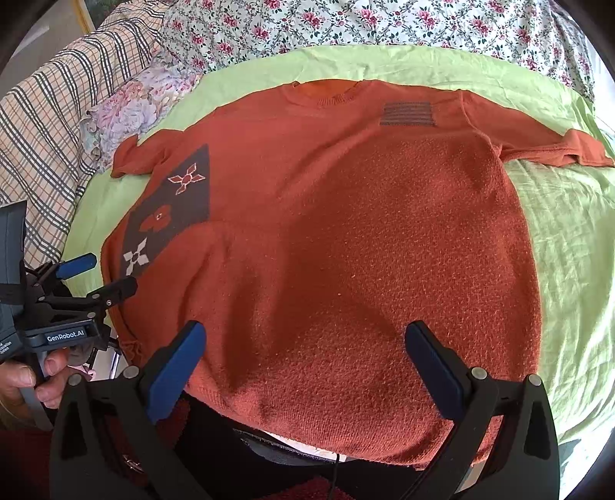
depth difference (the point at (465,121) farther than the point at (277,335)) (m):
0.06
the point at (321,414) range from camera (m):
0.11
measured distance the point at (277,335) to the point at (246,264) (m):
0.07
